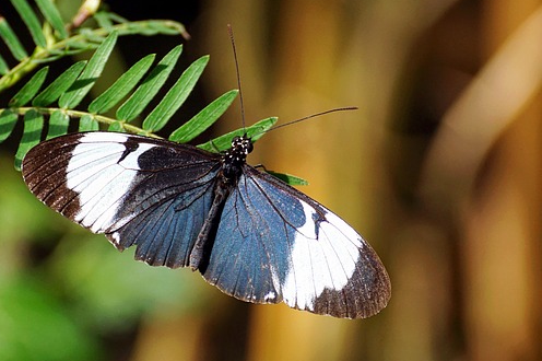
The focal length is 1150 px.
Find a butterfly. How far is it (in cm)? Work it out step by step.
Position in the image: (209, 220)
Endpoints: (32, 151), (389, 289)
Size in pixels = sqrt((389 - 32)^2 + (289 - 151)^2) = 383 px
Real size: about 7.9 cm
Distance = focal length * real size / size in pixels = 1150 * 7.9 / 383 = 23.7 cm
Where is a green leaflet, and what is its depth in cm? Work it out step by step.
Position in the image: (232, 135)
Endpoints: (200, 148), (277, 120)
Size in pixels = sqrt((277 - 200)^2 + (148 - 120)^2) = 82 px
Real size: about 1.5 cm
Distance = focal length * real size / size in pixels = 1150 * 1.5 / 82 = 21.0 cm
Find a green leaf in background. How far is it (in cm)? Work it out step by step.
Position in the image: (175, 96)
Endpoints: (148, 130), (208, 56)
Size in pixels = sqrt((208 - 148)^2 + (130 - 56)^2) = 95 px
Real size: about 1.8 cm
Distance = focal length * real size / size in pixels = 1150 * 1.8 / 95 = 21.8 cm
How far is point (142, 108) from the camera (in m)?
0.21
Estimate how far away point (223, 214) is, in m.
0.24
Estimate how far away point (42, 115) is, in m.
0.21
